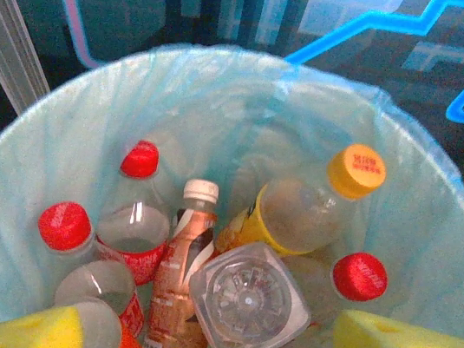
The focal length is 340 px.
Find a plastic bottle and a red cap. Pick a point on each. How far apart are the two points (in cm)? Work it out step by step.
Plastic bottle: at (298, 213), depth ≈ 24.2 cm
Red cap: at (65, 226), depth ≈ 20.5 cm
Offset in the image plane ≈ 15.3 cm
Depth offset = 24.2 − 20.5 = 3.7 cm
Distance = √(offset in the image plane² + depth offset²) = √(15.3² + 3.7²) = 15.7 cm
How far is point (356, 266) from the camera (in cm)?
21.2
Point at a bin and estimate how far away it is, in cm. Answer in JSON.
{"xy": [234, 116], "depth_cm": 25.6}
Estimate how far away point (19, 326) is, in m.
0.077
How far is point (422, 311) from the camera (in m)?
0.185
